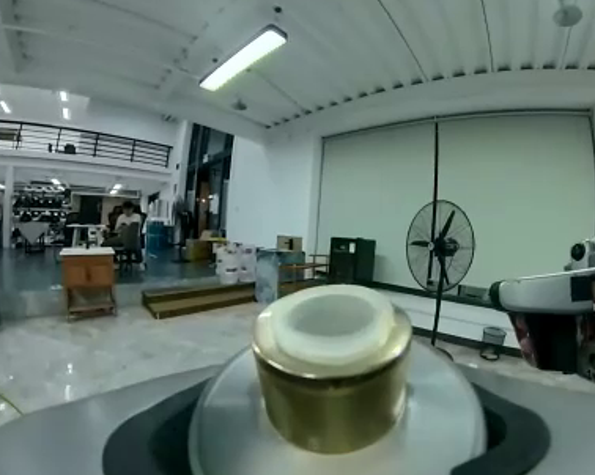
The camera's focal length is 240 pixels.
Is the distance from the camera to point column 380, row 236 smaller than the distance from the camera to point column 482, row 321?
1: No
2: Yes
1
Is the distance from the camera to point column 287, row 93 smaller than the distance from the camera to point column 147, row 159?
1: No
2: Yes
2
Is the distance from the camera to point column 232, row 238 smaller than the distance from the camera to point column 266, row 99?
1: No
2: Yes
1
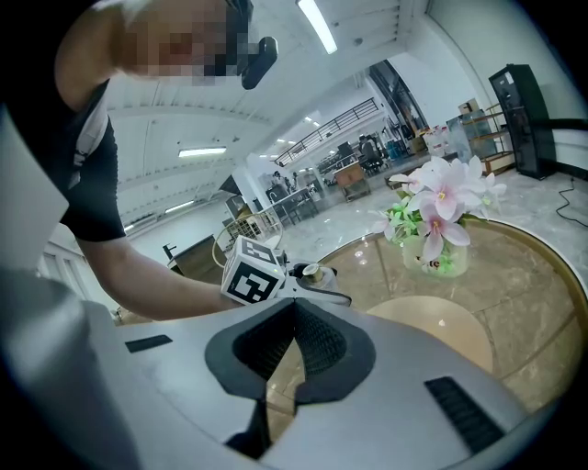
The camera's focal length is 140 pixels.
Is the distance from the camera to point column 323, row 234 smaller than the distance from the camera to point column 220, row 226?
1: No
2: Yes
2
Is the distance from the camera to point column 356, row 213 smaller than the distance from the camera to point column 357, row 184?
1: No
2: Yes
2
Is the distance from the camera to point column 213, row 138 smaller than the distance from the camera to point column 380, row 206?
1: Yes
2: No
2
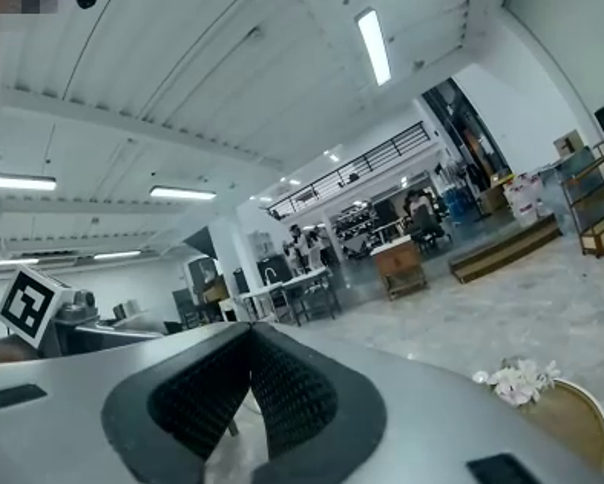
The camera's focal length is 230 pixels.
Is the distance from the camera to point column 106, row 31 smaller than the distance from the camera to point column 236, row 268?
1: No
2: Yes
2
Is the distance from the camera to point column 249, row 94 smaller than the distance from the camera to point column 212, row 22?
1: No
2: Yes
1
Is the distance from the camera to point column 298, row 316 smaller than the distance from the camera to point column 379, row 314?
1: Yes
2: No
2
